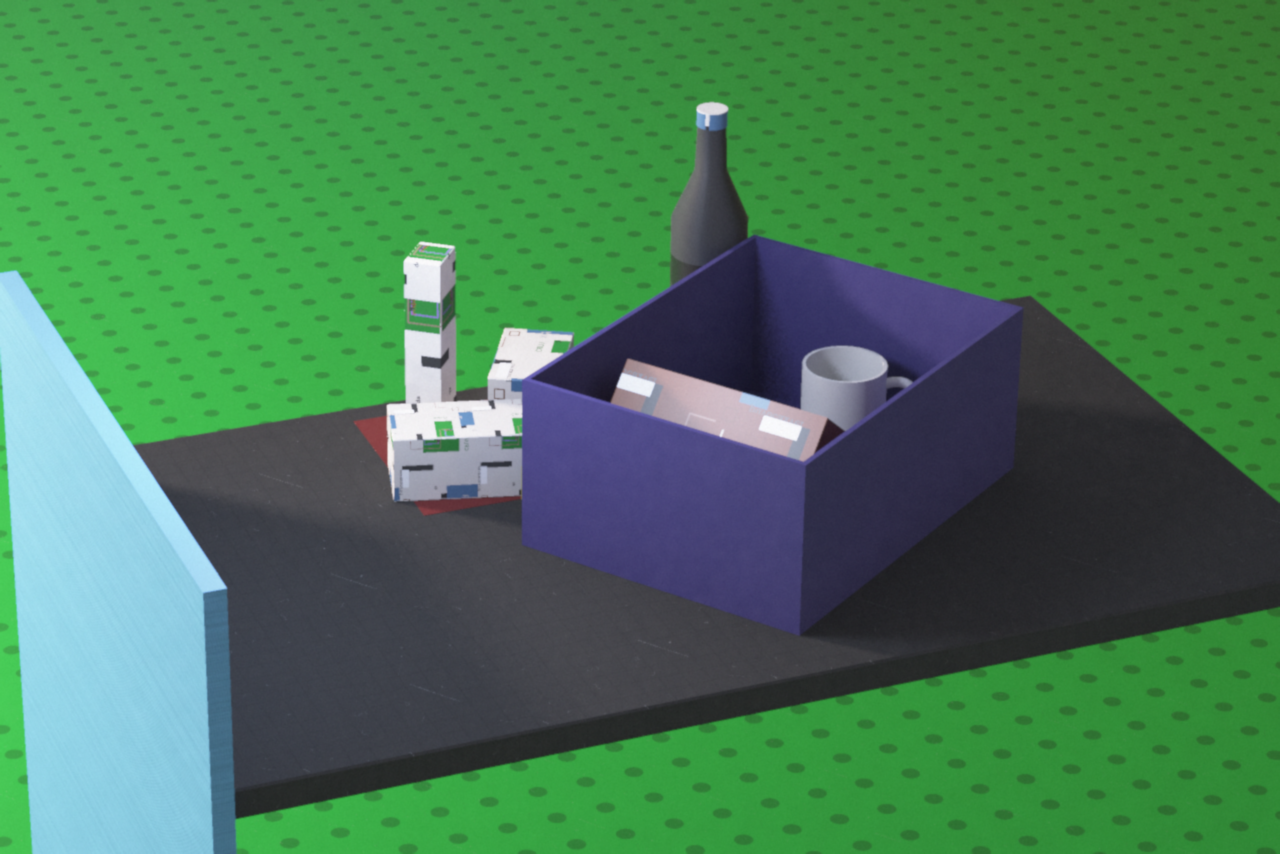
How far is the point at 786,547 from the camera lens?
3.461m

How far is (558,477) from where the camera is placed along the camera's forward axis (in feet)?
11.744

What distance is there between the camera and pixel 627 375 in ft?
11.941

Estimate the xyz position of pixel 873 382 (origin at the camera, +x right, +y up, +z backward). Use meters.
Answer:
(0.222, 0.042, -3.737)

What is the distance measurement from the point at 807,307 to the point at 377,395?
5.374 ft

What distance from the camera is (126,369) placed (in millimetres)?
5463

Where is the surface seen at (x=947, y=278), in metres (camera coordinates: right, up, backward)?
(0.453, 0.219, -5.779)

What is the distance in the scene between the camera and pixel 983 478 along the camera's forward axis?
3.739m

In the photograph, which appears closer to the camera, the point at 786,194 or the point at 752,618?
the point at 752,618

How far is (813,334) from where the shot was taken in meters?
3.859

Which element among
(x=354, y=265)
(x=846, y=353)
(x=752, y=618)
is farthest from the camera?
(x=354, y=265)

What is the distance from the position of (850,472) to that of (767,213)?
2.519m

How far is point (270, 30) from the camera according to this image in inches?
261.97

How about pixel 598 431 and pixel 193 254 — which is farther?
pixel 193 254

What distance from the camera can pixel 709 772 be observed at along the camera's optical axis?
452.8 cm

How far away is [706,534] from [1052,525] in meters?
0.374

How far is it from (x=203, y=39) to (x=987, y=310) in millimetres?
3117
